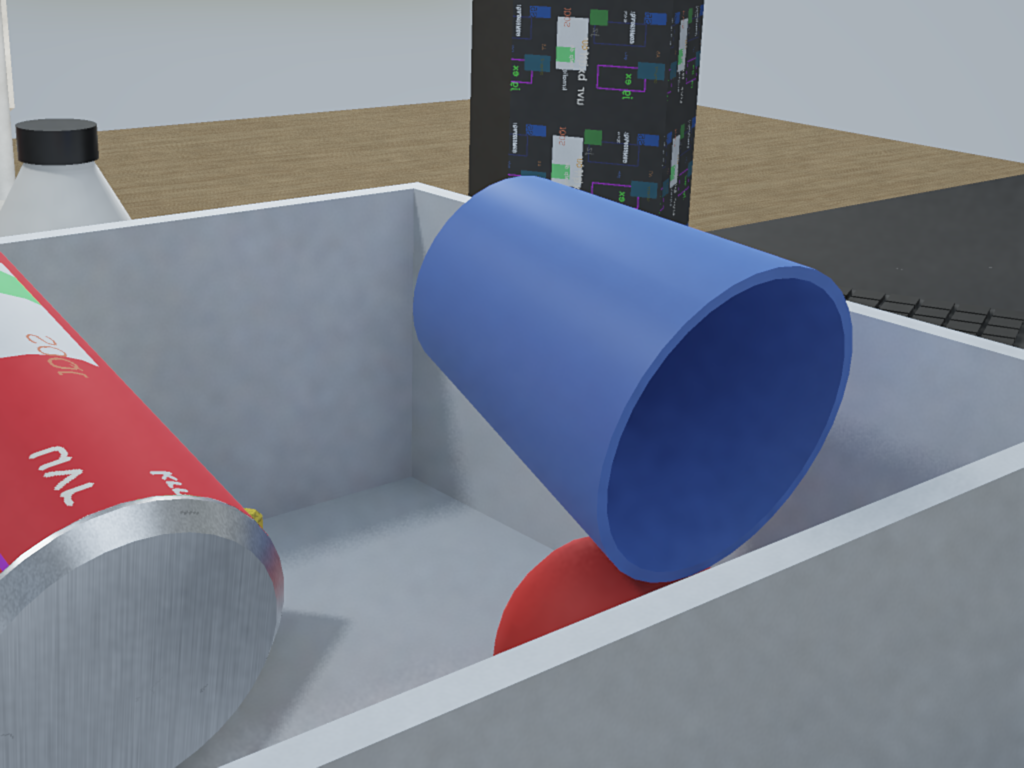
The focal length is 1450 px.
[INFO] the cup at (589, 338) camera depth: 32.5 cm
[INFO] viewer distance to the point at (697, 542): 36.8 cm
[INFO] line length the cup at (589, 338) to the point at (448, 669): 15.5 cm
[INFO] more distant: the point at (186, 488) or the point at (630, 69): the point at (630, 69)
[INFO] the point at (581, 739) camera distance: 22.4 cm
[INFO] distance to the point at (194, 151) minus distance to the point at (410, 477): 419.0 cm
[INFO] Euclidean distance the point at (194, 151) to the point at (186, 488): 470.0 cm
